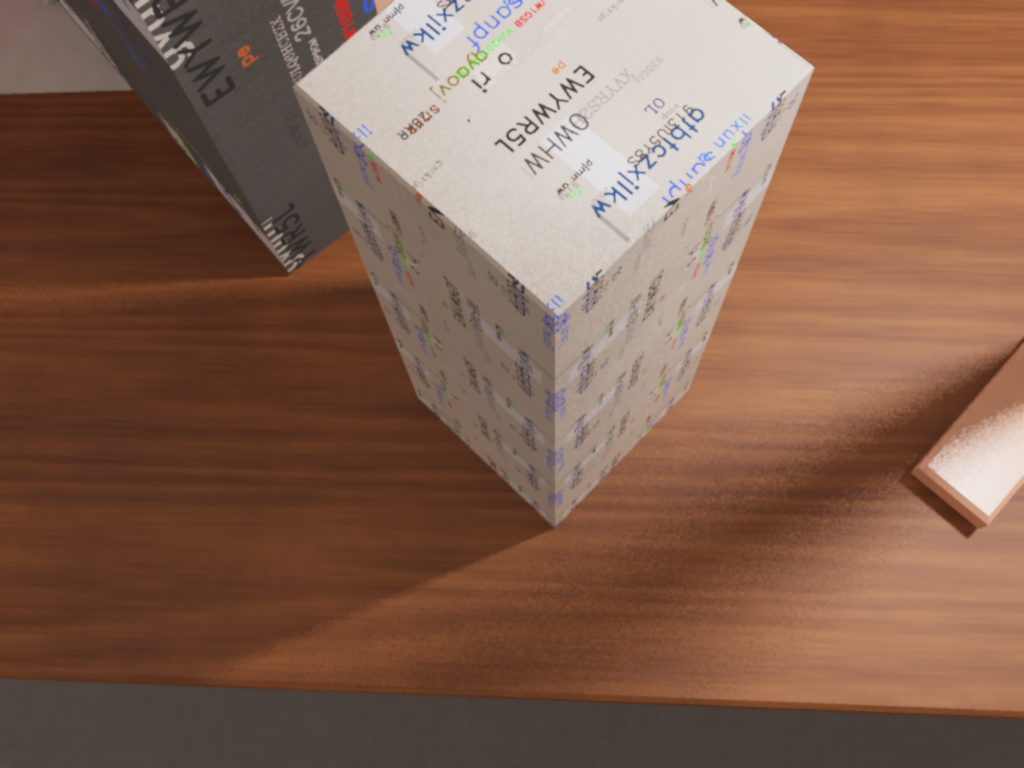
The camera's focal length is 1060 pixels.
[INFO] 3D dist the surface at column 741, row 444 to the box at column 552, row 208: 8.5 inches
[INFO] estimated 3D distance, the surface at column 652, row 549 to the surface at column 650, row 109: 8.3 inches
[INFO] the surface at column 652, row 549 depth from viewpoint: 15.0 inches
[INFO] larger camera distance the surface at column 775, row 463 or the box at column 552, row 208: the surface at column 775, row 463
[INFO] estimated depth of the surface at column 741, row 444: 15.5 inches
